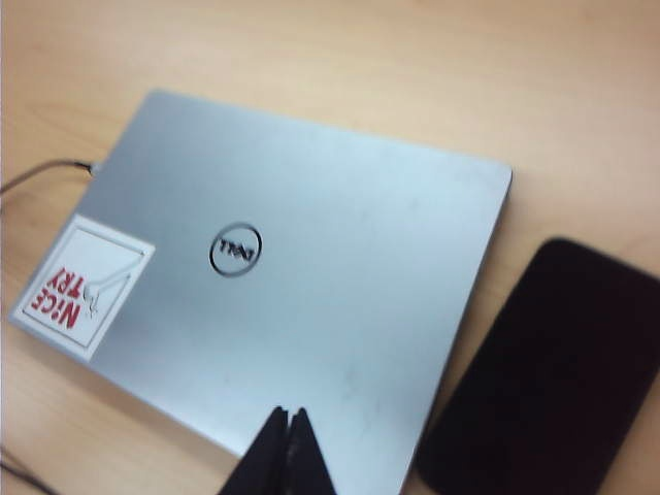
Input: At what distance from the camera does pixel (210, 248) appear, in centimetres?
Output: 33.9 centimetres
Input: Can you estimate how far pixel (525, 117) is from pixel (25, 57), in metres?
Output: 0.550 metres
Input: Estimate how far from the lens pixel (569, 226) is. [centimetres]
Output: 29.8 centimetres
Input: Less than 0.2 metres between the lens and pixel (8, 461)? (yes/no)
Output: no
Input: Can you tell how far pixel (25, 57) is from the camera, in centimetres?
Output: 54.2 centimetres
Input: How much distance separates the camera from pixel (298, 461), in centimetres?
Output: 8.2 centimetres
